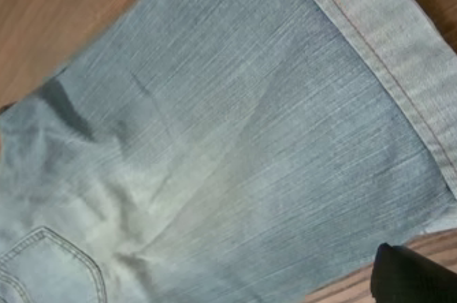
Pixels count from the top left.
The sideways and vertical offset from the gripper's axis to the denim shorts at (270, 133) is 2 inches to the right and 2 inches down.
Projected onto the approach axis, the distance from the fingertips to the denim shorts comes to 6 inches.
